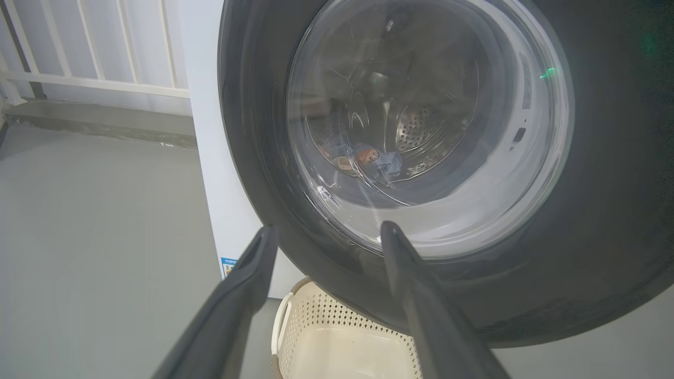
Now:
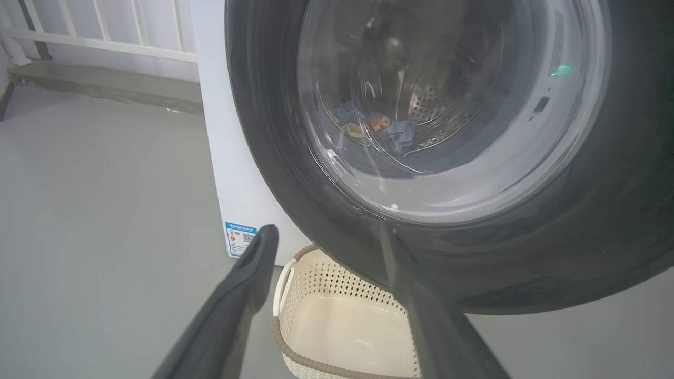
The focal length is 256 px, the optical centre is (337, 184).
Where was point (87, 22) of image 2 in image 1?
[82, 63]
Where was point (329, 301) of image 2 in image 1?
[329, 332]
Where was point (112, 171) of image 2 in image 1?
[106, 209]
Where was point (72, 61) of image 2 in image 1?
[66, 100]
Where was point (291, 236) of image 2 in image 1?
[286, 270]
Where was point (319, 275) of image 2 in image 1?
[317, 306]
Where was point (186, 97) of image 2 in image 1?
[179, 131]
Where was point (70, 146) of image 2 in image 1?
[65, 185]
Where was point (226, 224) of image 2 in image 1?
[222, 260]
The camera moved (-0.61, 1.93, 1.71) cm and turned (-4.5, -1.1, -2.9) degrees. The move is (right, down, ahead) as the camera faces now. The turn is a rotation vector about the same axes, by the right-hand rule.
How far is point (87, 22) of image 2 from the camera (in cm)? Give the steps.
In image 1: (82, 63)
Lens distortion: too large to triangulate
Depth by eye ≈ 91.4 cm
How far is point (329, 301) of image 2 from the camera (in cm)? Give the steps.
In image 1: (329, 332)
Lens distortion: small
Without the rotation = (329, 332) rotated by (4.5, 1.1, 2.9) degrees = (327, 306)
Parallax in y = 306 - 301 = 5 px, too small to triangulate
Depth by eye ≈ 54.0 cm
